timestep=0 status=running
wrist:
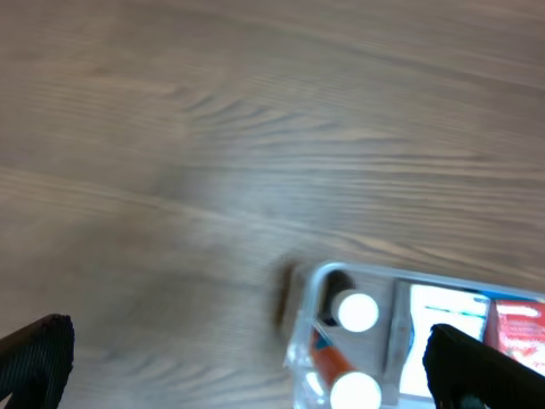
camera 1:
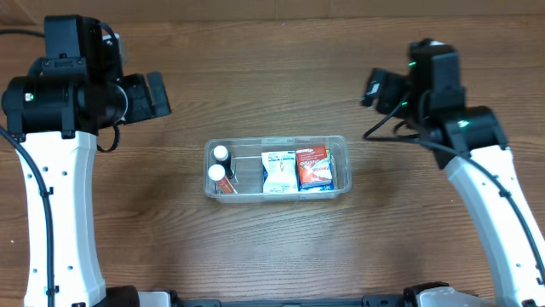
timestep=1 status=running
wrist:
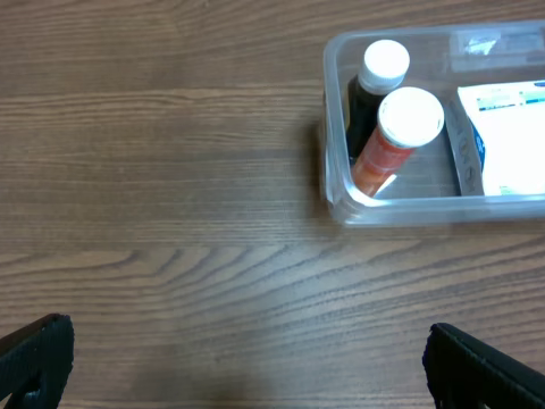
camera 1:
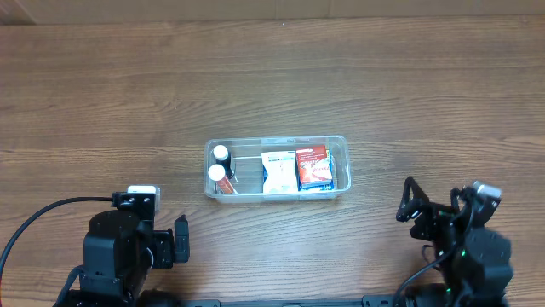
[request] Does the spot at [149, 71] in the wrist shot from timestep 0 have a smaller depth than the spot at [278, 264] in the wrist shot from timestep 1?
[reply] No
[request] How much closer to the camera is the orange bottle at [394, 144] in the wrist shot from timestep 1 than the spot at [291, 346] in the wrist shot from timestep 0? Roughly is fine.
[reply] 193 mm
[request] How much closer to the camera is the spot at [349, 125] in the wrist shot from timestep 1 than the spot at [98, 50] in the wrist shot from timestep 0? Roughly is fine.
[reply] 84 mm
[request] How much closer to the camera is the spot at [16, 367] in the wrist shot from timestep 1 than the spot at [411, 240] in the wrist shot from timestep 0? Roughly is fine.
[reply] 357 mm
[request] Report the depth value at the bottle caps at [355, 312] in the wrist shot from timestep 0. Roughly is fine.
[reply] 289 mm
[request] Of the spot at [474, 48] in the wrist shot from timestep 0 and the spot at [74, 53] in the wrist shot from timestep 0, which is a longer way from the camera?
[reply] The spot at [474, 48] in the wrist shot from timestep 0
